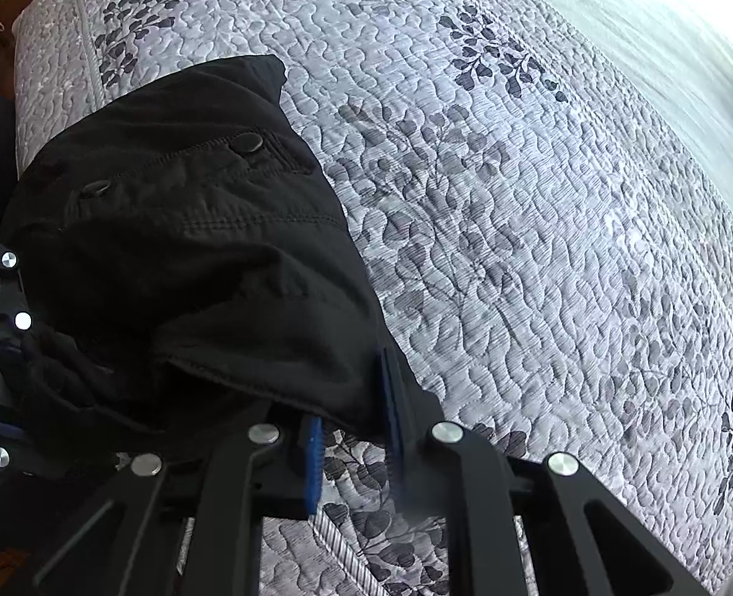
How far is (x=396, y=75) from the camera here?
33.4 cm

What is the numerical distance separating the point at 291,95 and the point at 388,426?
1.090 feet

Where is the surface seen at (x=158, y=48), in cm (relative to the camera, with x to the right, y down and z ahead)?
(-23.5, -27.9, 31.1)

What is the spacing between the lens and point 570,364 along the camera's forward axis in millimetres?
282

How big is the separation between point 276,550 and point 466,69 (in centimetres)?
49.7

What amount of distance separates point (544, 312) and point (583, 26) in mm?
487

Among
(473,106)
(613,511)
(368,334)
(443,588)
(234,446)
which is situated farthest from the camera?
(473,106)

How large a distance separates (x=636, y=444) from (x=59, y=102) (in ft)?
2.370

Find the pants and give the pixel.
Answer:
(192, 247)

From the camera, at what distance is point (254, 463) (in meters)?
0.071

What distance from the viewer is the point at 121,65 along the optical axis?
307 millimetres

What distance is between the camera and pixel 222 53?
31.9 centimetres

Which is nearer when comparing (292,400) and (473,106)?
(292,400)

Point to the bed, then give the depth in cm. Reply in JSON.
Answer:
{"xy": [508, 173], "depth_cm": 31.6}

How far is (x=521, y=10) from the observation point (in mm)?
393

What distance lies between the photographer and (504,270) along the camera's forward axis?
0.295 m

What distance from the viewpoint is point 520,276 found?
0.295 meters

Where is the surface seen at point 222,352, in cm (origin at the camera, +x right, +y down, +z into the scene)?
(-3.7, 1.4, 9.2)

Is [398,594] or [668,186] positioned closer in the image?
[398,594]
